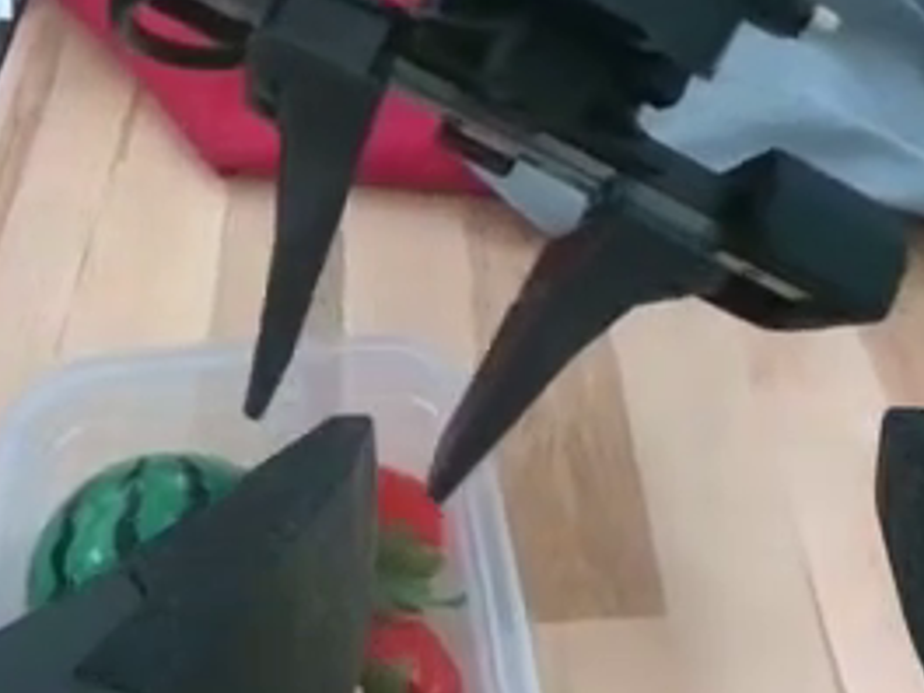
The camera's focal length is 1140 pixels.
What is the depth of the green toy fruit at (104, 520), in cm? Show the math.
Physical size: about 4.5 cm
Opposite edges: (29, 570), (205, 456)
Apparent size = sqrt((205 - 29)^2 + (570 - 456)^2) = 210 px
Distance from the camera = focal length * physical size / apparent size = 1140 * 4.5 / 210 = 24.4 cm
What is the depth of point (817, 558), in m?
0.329
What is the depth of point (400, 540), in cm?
28.3
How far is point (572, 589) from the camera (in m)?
0.317
